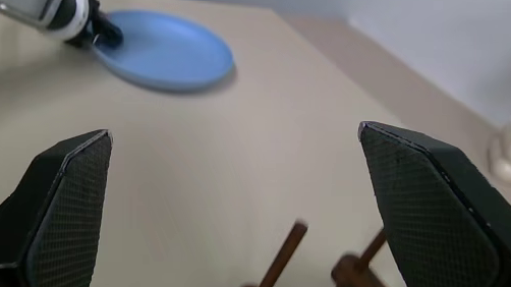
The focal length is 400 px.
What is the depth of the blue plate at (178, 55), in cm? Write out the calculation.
Actual size ≈ 14.4 cm
Edge pixels: (123, 42), (230, 69)
Size in the image = √((230 - 123)² + (69 - 42)²) = 110 px
Depth = focal length × actual size / size in the image = 400 × 14.4 / 110 = 52.4 cm
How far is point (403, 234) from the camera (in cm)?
8.2
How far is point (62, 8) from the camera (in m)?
0.406
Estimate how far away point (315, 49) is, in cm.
69.8
